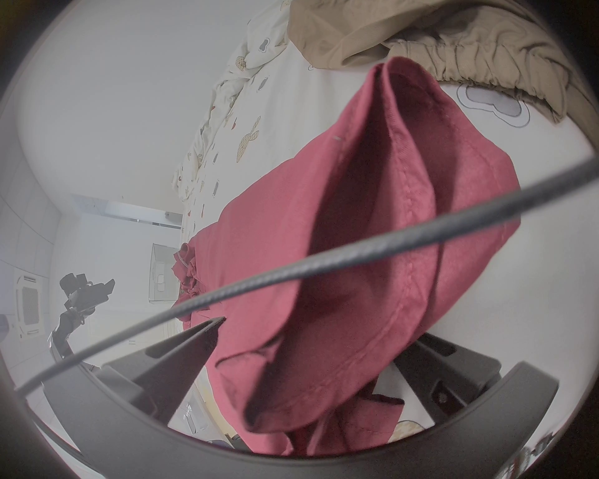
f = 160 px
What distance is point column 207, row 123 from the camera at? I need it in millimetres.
606 millimetres.
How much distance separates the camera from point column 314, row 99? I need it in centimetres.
12.4 centimetres.
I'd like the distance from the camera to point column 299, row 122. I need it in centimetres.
13.7 centimetres.
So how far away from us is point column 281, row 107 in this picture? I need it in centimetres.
17.2 centimetres.
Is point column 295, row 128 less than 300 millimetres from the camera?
Yes.
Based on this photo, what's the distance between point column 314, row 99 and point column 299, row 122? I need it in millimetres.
28 millimetres.
